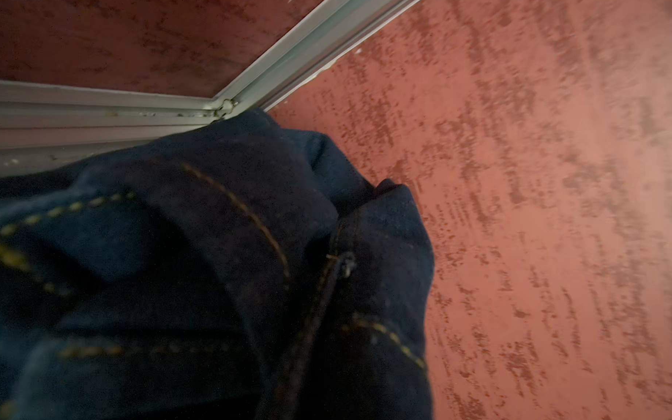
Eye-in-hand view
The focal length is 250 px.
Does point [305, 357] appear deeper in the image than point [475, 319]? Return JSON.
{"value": false}
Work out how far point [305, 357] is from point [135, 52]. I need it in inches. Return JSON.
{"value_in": 9.0}
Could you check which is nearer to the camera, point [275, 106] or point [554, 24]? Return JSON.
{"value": "point [554, 24]"}
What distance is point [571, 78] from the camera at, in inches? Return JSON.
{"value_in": 7.4}
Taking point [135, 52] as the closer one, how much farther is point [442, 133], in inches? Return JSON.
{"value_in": 2.2}
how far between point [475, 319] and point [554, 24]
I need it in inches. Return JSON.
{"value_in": 10.0}
